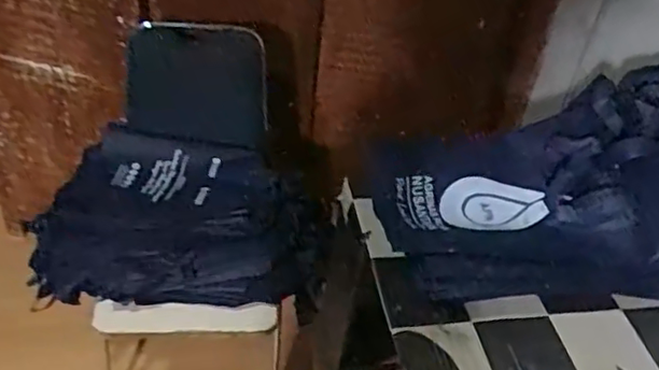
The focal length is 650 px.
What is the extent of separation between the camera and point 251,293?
1.425m

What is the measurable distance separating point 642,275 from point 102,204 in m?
1.053

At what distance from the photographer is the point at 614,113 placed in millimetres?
1004

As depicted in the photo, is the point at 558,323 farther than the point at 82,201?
No

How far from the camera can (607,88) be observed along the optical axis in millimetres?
1006

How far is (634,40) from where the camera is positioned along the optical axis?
138.8cm

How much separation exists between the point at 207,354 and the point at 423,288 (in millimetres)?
962

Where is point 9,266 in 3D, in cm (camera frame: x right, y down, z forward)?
(-94.0, 23.8, 190.4)

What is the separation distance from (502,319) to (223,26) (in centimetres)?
88.0

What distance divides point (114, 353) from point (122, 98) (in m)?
0.733

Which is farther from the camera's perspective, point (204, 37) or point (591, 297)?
point (204, 37)

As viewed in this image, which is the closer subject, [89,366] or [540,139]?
[540,139]

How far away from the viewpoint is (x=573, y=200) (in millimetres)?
1019

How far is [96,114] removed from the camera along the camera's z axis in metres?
1.639

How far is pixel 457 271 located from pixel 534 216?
0.162 m

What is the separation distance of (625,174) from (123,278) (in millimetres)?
982

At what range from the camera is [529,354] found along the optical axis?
0.929 metres

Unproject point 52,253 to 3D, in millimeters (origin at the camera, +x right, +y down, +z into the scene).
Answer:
(-583, 144, 1366)

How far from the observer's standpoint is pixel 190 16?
4.540 ft

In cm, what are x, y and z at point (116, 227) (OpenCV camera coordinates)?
(-45.5, 9.1, 138.9)

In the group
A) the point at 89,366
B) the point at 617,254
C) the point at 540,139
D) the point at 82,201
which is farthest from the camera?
the point at 89,366

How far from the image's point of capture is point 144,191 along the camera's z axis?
1.433 metres

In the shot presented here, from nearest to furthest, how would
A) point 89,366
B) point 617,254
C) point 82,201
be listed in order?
point 617,254 < point 82,201 < point 89,366
